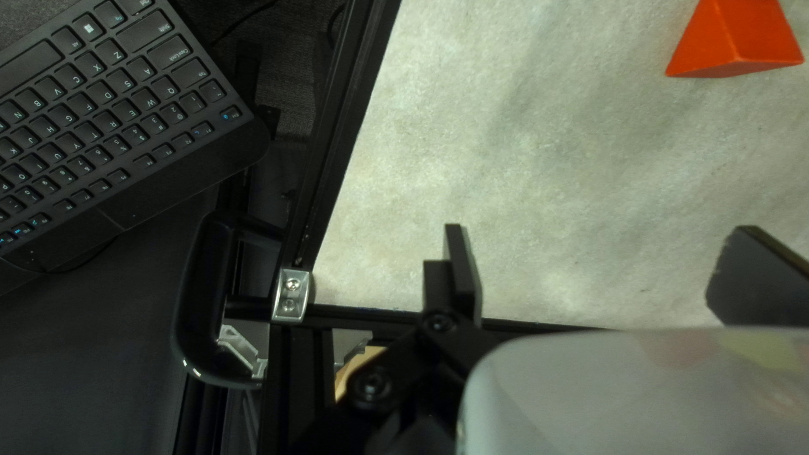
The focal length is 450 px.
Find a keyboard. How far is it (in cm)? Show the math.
Location: (122, 101)
Edge pixels: (45, 24), (146, 218)
Span in the image = √((146 − 45)² + (218 − 24)²) = 219 px
True span ≈ 18.0 cm
Distance = focal length × true span / span in the image = 450 × 18.0 / 219 = 37.0 cm
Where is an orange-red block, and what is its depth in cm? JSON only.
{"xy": [737, 41], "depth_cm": 20.3}
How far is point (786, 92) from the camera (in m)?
0.27
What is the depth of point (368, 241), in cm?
28.0
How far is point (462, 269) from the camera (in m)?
0.12
